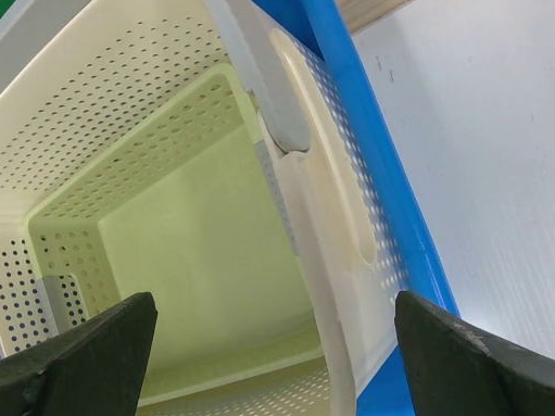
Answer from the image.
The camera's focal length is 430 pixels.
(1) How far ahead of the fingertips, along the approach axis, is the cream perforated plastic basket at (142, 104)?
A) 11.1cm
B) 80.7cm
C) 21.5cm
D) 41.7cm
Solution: C
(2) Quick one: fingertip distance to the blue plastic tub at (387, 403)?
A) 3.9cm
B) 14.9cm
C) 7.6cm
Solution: B
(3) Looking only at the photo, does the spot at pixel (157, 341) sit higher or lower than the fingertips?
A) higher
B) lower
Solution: B
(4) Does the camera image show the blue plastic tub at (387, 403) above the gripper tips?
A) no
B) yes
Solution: A
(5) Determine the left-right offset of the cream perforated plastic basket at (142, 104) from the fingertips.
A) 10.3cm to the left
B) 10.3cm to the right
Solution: A
